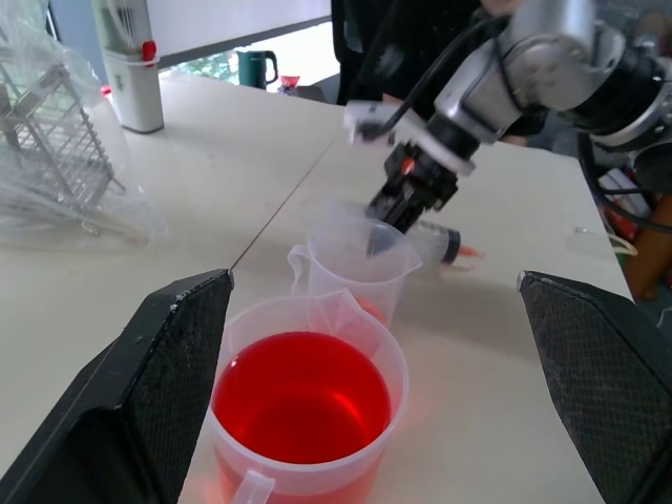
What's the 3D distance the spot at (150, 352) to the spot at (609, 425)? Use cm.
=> approx. 7.4 cm
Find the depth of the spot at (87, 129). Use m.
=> approx. 0.358 m
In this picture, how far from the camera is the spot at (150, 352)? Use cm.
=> approx. 6.3 cm
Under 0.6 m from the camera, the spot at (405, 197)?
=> yep
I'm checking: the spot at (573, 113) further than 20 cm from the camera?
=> yep
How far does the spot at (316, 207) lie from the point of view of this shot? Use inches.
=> approx. 18.8 in
